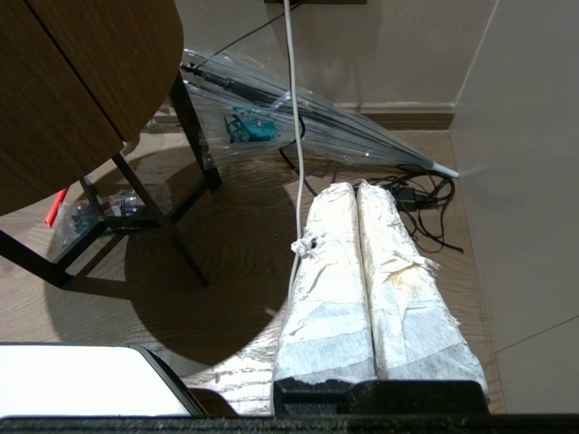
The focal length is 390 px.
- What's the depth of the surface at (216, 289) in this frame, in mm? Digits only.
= 756
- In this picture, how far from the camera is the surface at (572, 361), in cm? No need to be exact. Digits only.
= 39
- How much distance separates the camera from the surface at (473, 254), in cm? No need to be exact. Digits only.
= 68
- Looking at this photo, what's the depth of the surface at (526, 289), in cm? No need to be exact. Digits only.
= 49
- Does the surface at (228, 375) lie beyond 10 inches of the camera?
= Yes.
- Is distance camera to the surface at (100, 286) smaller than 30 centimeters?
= No.
